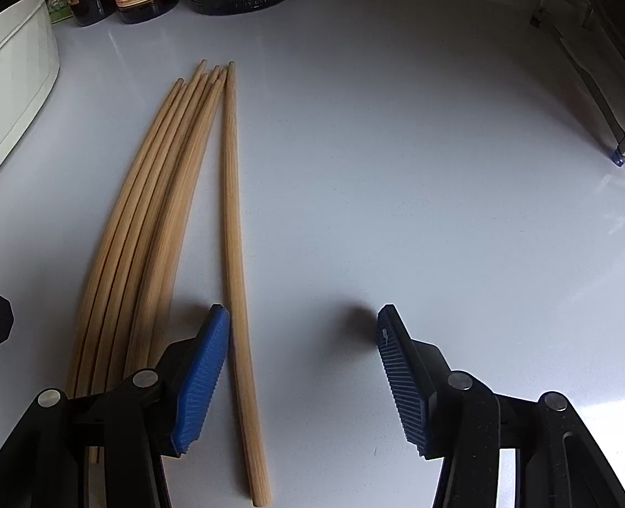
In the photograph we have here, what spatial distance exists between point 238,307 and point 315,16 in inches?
9.50

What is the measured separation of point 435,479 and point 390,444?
2.4 cm

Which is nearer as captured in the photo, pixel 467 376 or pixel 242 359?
pixel 467 376

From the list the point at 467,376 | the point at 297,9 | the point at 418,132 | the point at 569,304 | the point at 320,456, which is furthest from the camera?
the point at 297,9

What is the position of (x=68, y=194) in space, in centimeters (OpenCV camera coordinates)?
(-14.1, -3.2, 15.6)

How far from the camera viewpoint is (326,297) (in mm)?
132

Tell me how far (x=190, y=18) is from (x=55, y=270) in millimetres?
248

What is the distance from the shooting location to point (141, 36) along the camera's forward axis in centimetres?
23.2

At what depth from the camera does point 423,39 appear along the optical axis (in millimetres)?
215

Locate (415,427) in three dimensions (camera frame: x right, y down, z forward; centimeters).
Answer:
(2.6, 4.4, 7.5)

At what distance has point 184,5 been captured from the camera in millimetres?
258

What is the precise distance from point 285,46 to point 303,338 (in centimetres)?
19.8

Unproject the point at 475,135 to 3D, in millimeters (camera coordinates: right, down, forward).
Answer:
(94, -67, 170)

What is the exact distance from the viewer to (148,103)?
18.5cm

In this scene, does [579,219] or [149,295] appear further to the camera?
[579,219]

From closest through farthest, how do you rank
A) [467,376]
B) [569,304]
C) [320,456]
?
[467,376] < [320,456] < [569,304]

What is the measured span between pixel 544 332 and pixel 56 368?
0.723 ft

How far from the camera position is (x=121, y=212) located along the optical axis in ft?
0.474

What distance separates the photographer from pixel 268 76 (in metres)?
0.191

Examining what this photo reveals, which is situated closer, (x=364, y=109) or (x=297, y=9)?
(x=364, y=109)

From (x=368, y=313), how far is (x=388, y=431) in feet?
0.154

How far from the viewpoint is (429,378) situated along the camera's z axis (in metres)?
0.079

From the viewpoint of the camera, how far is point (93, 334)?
0.119 meters
